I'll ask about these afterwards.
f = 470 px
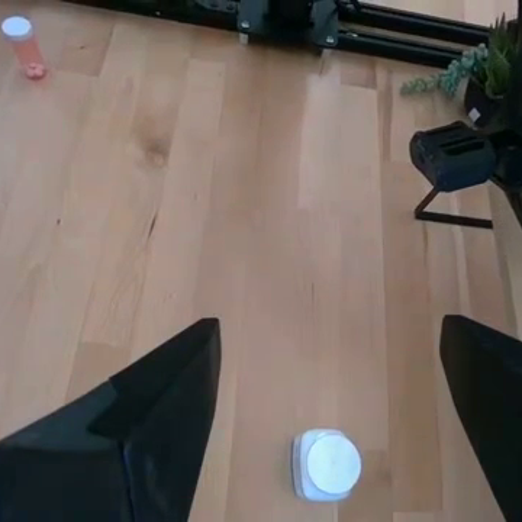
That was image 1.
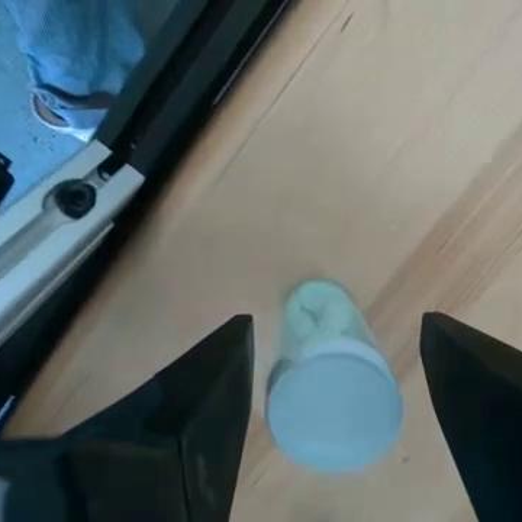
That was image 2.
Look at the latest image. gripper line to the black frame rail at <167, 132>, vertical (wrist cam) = 4 cm up
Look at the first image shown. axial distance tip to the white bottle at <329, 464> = 16 cm
